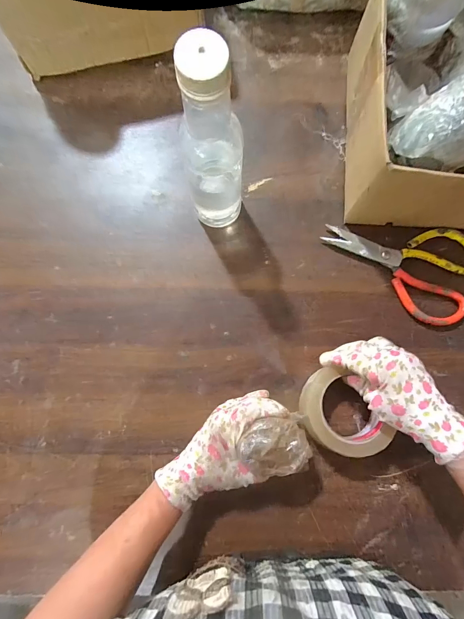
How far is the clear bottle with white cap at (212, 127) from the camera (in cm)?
31.7
